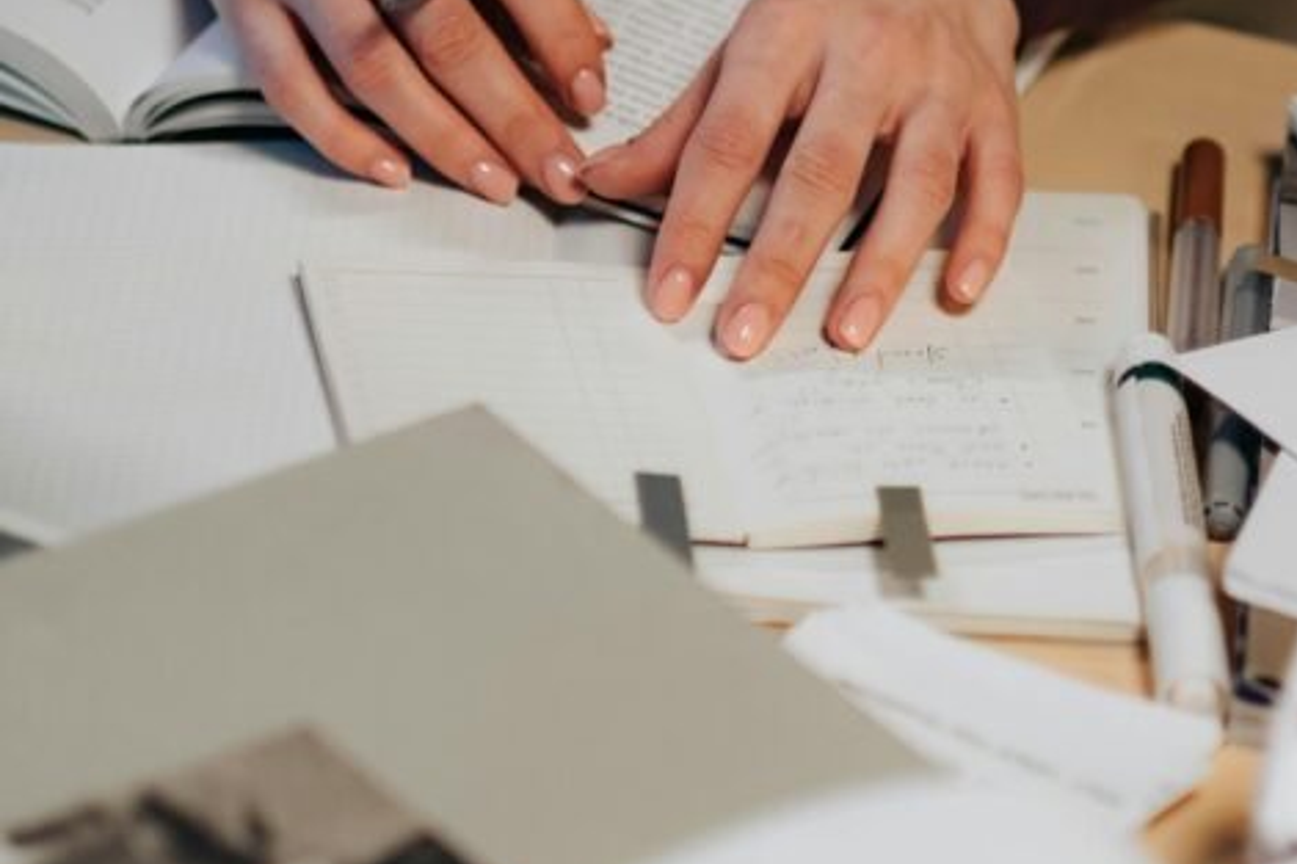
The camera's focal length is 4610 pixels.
(1) Guess how far the white highlighter at pixel <1168, 528> is from the lens. (in centimeters) Just the number.
Solution: 115.2
(2) Guess how far the lined notebook page at pixel <779, 407> is from the lens. (in centimeters) Just the number.
Solution: 120.2
(3) Guess how far point <155, 73> is from the lens. (in centimeters) Just the number.
Solution: 134.7
(4) Guess how far point <487, 120> is from the lens. (in centimeters) Just the number.
Solution: 129.8
(5) Guess how far point <464, 713> is from the lens. (in centimeters) Just the number.
Solution: 101.3
(6) Guess how far point <78, 644> is from the lens. (in centimeters) Just the number.
Solution: 102.4
(7) Estimate the true distance between the white highlighter at pixel <1168, 528> and the lined notebook page at pixel <779, 407>. (in centimeters) Just the number.
Solution: 11.4
